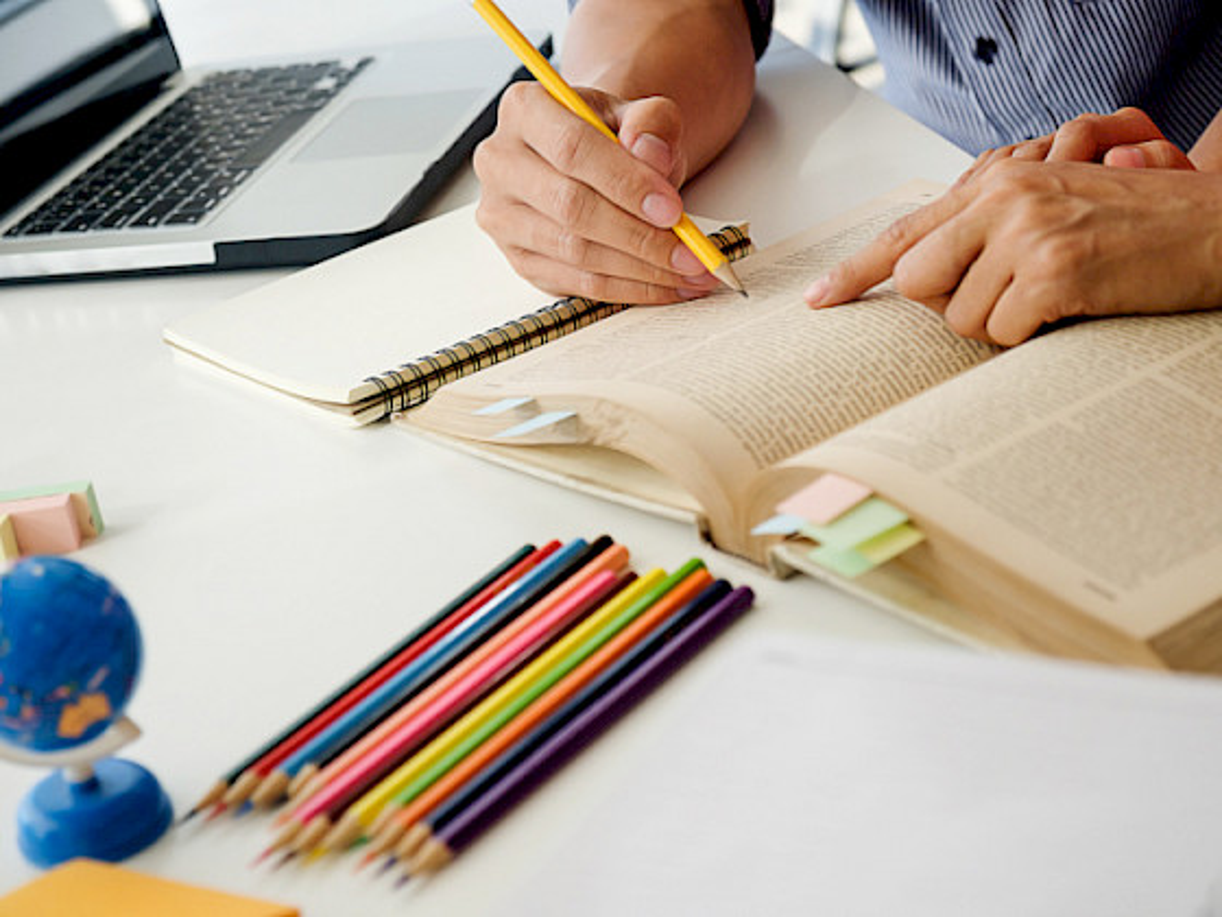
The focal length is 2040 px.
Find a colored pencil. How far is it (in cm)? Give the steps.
Position in the image: (511, 699)
Edges: (297, 848), (699, 564)
Span in the image = √((699 − 297)² + (848 − 564)²) = 492 px
Physical span ≈ 15.6 cm
Depth = focal length × physical span / span in the image = 2040 × 15.6 / 492 = 64.7 cm
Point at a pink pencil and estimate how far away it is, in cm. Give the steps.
Position in the image: (452, 695)
Edges: (273, 843), (623, 555)
Span in the image = √((623 − 273)² + (843 − 555)²) = 453 px
Physical span ≈ 14.4 cm
Depth = focal length × physical span / span in the image = 2040 × 14.4 / 453 = 64.8 cm
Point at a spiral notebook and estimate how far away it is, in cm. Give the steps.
Position in the image: (391, 319)
Edges: (177, 350), (749, 249)
Span in the image = √((749 − 177)² + (350 − 249)²) = 581 px
Physical span ≈ 26.8 cm
Depth = focal length × physical span / span in the image = 2040 × 26.8 / 581 = 94.1 cm
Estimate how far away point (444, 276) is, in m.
0.992
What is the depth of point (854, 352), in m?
0.794
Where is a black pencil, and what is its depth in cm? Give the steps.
Position in the image: (356, 680)
Edges: (182, 819), (531, 544)
Span in the image = √((531 − 182)² + (819 − 544)²) = 444 px
Physical span ≈ 13.8 cm
Depth = focal length × physical span / span in the image = 2040 × 13.8 / 444 = 63.4 cm
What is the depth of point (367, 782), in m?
0.621
